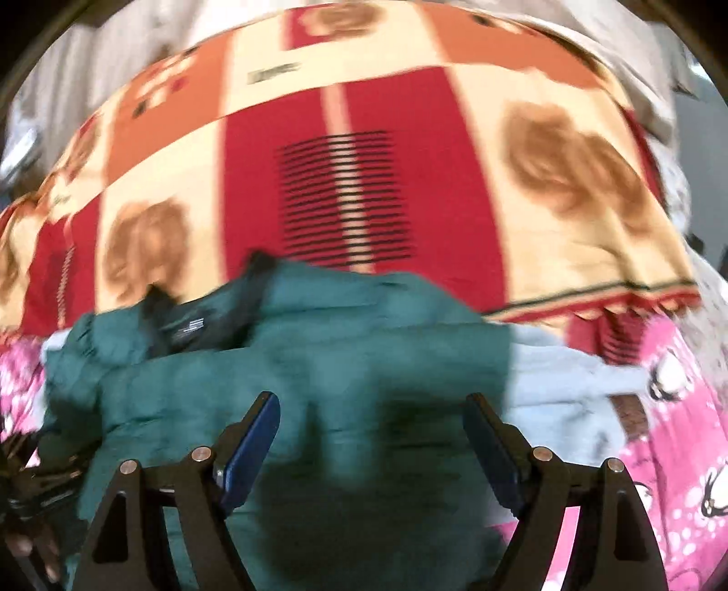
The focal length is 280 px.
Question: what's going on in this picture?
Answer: a gripper with two black fingers is in front of a pile of fabric, with a dark green garment in front of a red, orange and cream patterned cloth and some pink printed fabric at the side.

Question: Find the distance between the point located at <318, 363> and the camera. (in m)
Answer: approximately 0.180 m

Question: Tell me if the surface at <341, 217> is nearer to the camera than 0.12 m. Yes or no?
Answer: no

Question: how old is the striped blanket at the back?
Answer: can't tell its age from a photo

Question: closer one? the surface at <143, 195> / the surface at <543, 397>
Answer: the surface at <543, 397>

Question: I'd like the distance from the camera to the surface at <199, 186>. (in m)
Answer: approximately 0.247 m

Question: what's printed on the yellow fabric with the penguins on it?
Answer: the penguin fabric is pink, not yellow

